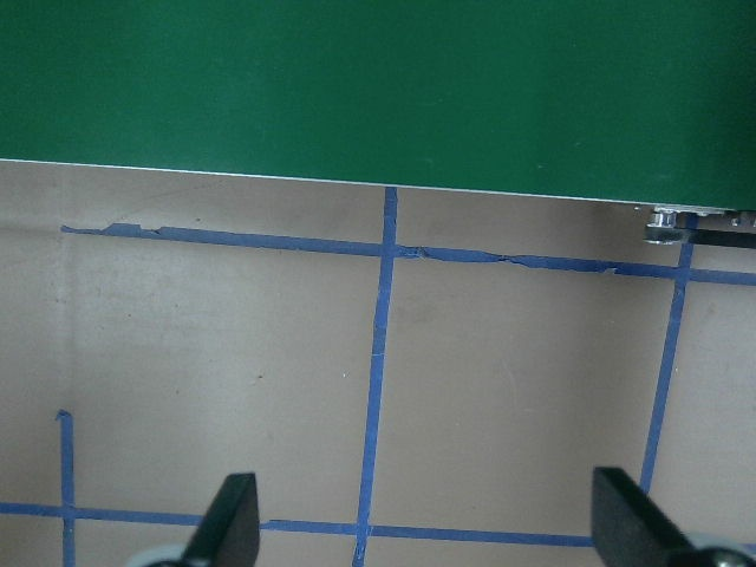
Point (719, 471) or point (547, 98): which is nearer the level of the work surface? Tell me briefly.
Of point (719, 471) and point (547, 98), point (719, 471) is lower.
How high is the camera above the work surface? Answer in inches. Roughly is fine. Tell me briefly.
The camera is 17 inches above the work surface.
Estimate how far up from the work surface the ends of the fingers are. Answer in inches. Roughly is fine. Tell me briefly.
The tool tip's height over the work surface is 11 inches.
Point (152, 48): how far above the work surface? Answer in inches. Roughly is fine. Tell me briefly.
Point (152, 48) is 3 inches above the work surface.
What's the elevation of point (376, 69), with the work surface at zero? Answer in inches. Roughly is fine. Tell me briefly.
Relative to the work surface, the height of point (376, 69) is 3 inches.
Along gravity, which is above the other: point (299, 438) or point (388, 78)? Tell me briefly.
The one that's higher is point (388, 78).
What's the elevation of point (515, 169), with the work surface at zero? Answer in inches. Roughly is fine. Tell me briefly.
Measured up from the work surface, point (515, 169) is at 3 inches.
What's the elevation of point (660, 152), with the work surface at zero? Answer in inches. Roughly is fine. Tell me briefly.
Point (660, 152) is 3 inches above the work surface.
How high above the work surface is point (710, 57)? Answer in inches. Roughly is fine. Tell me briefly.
Measured up from the work surface, point (710, 57) is at 3 inches.
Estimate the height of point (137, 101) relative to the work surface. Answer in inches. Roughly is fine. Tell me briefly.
Measured up from the work surface, point (137, 101) is at 3 inches.
